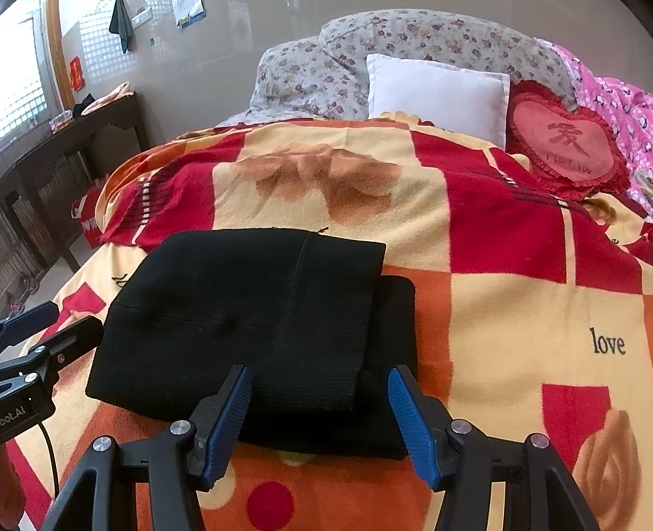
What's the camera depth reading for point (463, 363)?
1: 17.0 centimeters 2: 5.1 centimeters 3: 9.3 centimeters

1

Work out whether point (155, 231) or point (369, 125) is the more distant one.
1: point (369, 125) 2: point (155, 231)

1

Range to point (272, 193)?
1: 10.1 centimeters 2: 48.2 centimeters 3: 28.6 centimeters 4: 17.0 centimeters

3

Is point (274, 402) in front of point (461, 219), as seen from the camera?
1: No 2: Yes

2

